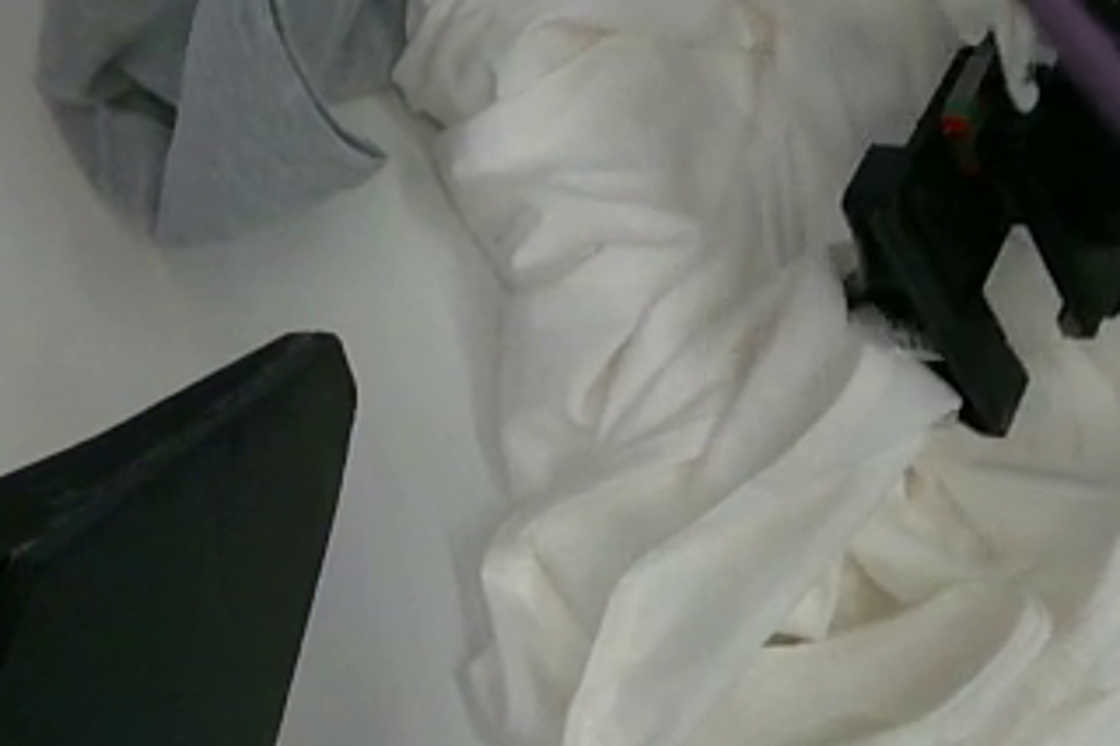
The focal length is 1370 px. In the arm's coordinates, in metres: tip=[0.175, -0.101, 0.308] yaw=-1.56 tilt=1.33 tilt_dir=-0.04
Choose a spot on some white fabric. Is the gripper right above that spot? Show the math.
White fabric: pixel (820, 639)
Going straight down, the gripper lands at: (584, 667)
Error right in the picture ≈ 0.070 m
Error up in the picture ≈ 0.010 m
Picture right, in the arm's axes = (cos(yaw), sin(yaw)) = (cos(-1.56), sin(-1.56)) = (0.011, -1.000)
Picture up, in the arm's axes = (-sin(yaw), cos(yaw)) = (1.000, 0.011)
Move = error right * picture right + error up * picture up = 0.070 * (0.011, -1.000) + 0.010 * (1.000, 0.011) = (0.011, -0.070) m
Goal = tip + move = (0.175, -0.101) + (0.011, -0.070) = (0.186, -0.171) m
Distance to move = sqrt(0.011^2 + (-0.070)^2) = 0.071 m
Lined up (within 0.02 m)? 0.071 >= 0.02, so no
